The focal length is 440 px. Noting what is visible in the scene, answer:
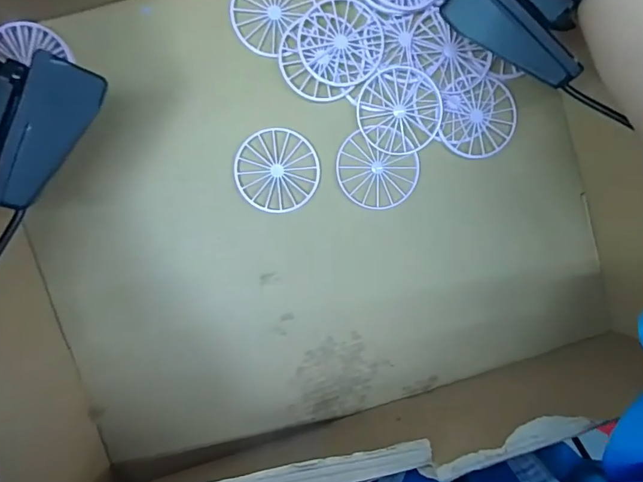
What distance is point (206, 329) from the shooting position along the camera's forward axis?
279mm

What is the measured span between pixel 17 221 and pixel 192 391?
0.140m

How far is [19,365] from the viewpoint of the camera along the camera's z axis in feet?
0.746

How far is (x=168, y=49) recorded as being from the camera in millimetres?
271

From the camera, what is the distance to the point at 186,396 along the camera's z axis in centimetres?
28.3

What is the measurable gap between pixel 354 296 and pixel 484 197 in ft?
0.355

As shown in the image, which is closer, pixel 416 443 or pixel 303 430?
pixel 416 443

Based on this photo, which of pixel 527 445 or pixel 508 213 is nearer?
pixel 527 445

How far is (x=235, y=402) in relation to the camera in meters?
0.280

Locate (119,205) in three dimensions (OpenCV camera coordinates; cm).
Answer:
(-12.1, -2.1, 27.1)

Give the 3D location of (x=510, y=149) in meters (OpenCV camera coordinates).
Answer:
(0.123, -0.059, 0.277)

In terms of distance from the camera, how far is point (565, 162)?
275 millimetres

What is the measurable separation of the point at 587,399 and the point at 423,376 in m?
0.094

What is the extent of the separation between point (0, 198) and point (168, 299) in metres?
0.107

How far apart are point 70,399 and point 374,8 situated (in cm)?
29.0

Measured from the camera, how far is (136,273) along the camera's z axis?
27.4 cm

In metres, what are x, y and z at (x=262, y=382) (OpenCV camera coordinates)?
(-0.036, 0.090, 0.278)

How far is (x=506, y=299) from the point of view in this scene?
10.99 inches

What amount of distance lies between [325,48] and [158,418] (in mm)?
253

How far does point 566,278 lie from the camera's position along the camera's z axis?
0.277 m
